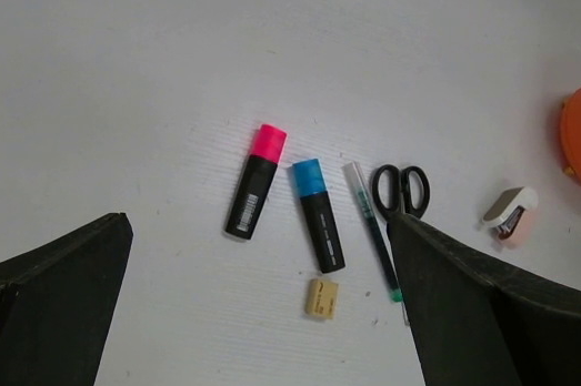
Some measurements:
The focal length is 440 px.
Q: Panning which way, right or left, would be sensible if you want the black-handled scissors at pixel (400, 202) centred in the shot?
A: right
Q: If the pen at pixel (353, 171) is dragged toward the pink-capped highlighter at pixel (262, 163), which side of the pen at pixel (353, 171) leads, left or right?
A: left
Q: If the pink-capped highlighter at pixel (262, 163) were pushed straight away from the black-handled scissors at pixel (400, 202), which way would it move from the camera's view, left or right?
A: left
